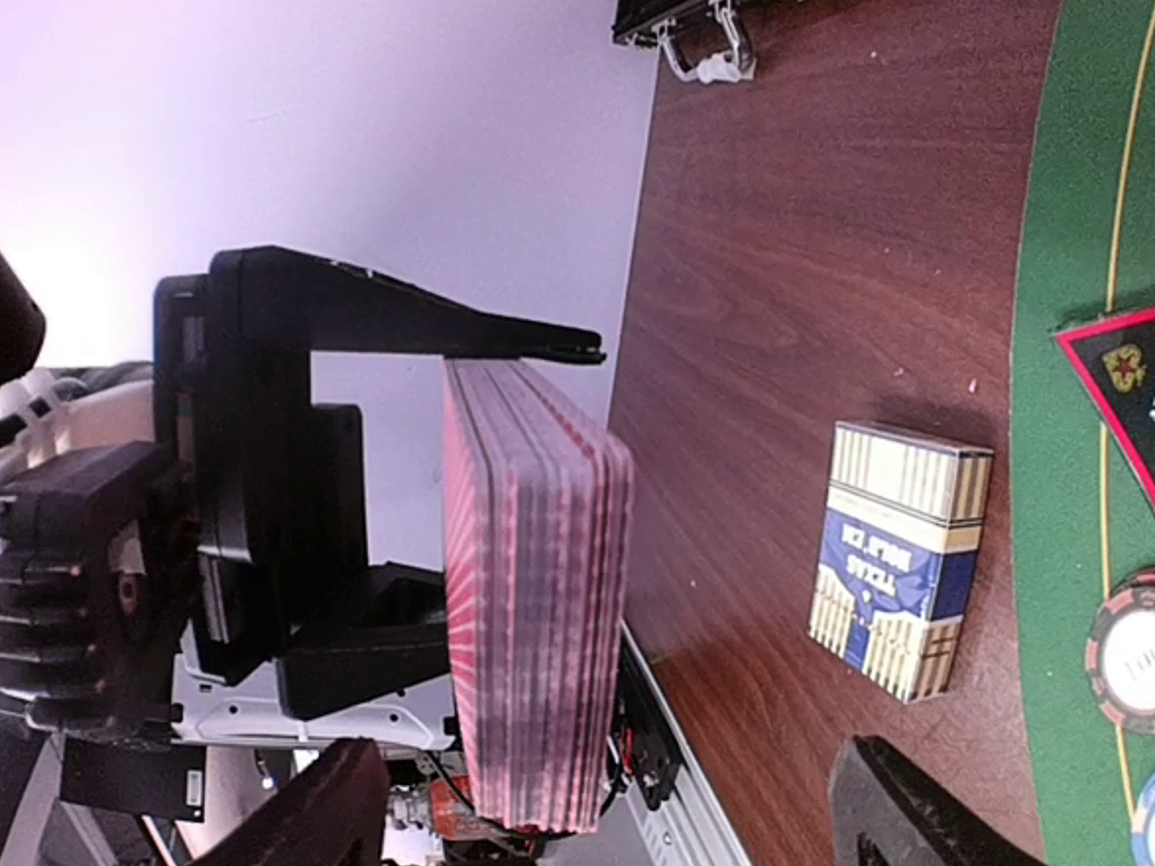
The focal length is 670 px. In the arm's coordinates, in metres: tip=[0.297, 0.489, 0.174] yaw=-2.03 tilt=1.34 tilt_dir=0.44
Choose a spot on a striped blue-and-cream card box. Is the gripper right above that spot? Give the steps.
Striped blue-and-cream card box: pixel (906, 508)
Where the gripper would land: (609, 783)
Error right in the picture ≈ -0.078 m, after correcting for the viewing angle (in raw pixels, the point is right of the landing spot)
Error up in the picture ≈ 0.051 m
Picture right, in the arm's axes = (cos(yaw), sin(yaw)) = (cos(-2.03), sin(-2.03)) = (-0.443, -0.896)
Picture up, in the arm's axes = (-sin(yaw), cos(yaw)) = (0.896, -0.443)
Move = error right * picture right + error up * picture up = -0.078 * (-0.443, -0.896) + 0.051 * (0.896, -0.443) = (0.080, 0.047) m
Goal = tip + move = (0.297, 0.489) + (0.080, 0.047) = (0.377, 0.536) m
Length of the move = sqrt(0.080^2 + 0.047^2) = 0.093 m
Lined up (within 0.02 m)? 0.093 >= 0.02, so no
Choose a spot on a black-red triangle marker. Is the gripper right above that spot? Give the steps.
Black-red triangle marker: pixel (1146, 363)
Where the gripper would land: (609, 783)
Error right in the picture ≈ 0.018 m
Error up in the picture ≈ 0.075 m
Picture right, in the arm's axes = (cos(yaw), sin(yaw)) = (cos(-2.03), sin(-2.03)) = (-0.443, -0.896)
Picture up, in the arm's axes = (-sin(yaw), cos(yaw)) = (0.896, -0.443)
Move = error right * picture right + error up * picture up = 0.018 * (-0.443, -0.896) + 0.075 * (0.896, -0.443) = (0.059, -0.049) m
Goal = tip + move = (0.297, 0.489) + (0.059, -0.049) = (0.356, 0.440) m
Length of the move = sqrt(0.059^2 + (-0.049)^2) = 0.077 m
Lined up (within 0.02 m)? 0.077 >= 0.02, so no
